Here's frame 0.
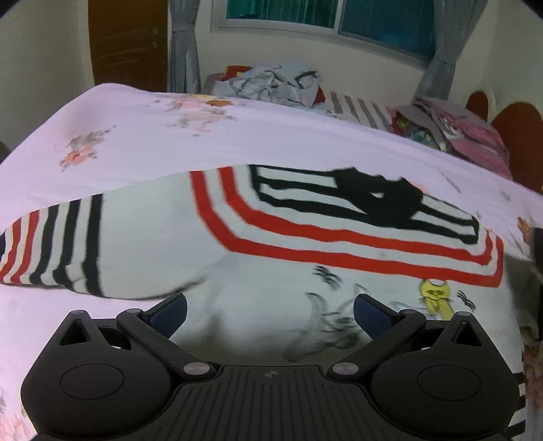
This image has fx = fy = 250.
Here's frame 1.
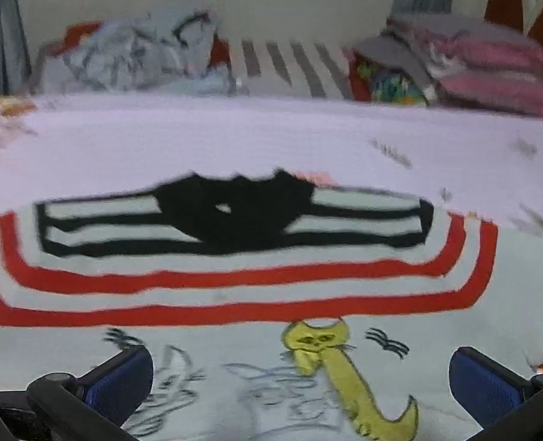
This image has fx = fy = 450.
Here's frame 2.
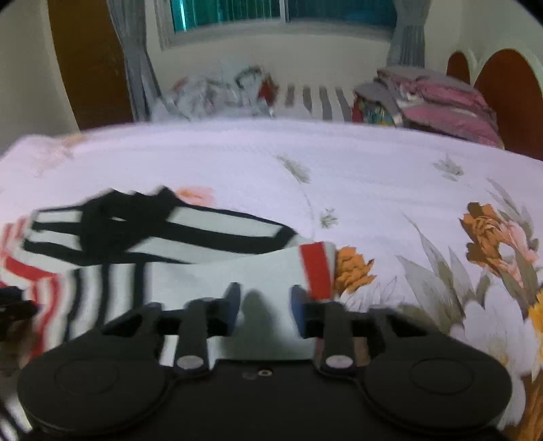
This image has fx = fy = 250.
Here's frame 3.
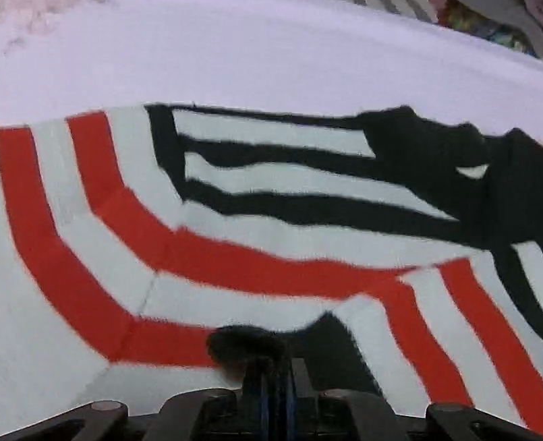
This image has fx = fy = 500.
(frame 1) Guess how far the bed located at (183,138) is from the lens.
The distance between the lens and the bed located at (183,138) is 0.518 m.
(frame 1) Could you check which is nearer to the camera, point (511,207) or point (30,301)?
When point (511,207) and point (30,301) are compared by distance to the camera, the closer is point (30,301).
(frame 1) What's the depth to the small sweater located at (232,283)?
The small sweater located at (232,283) has a depth from the camera of 0.347 m.
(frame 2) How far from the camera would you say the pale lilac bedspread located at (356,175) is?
The camera is separated from the pale lilac bedspread located at (356,175) by 0.277 m.
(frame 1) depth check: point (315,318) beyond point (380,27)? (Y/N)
N
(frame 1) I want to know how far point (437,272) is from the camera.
Measured from the camera, point (437,272) is 0.362 m away.
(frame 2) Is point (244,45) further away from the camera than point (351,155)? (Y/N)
Y
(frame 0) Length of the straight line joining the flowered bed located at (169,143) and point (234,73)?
The vector from the flowered bed located at (169,143) to point (234,73) has a length of 1.207 m.
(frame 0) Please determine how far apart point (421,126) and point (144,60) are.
distance from point (421,126) to point (144,60) is roughly 1.989 m
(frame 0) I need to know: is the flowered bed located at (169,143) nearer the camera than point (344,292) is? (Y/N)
N
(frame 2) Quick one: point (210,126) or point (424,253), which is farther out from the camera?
Checking point (424,253) against point (210,126), the farther from the camera turns out to be point (210,126).
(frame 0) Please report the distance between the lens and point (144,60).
The range from the camera to point (144,60) is 1.456 m.
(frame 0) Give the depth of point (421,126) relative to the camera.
Point (421,126) sits 1.032 m from the camera.
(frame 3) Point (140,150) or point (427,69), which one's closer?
Out of point (427,69) and point (140,150), closest to the camera is point (140,150).
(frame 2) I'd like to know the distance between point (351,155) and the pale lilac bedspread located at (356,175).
The distance separating point (351,155) and the pale lilac bedspread located at (356,175) is roughly 0.044 m.
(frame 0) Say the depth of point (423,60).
Looking through the camera, point (423,60) is about 1.286 m away.
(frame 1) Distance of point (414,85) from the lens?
The depth of point (414,85) is 1.152 m.
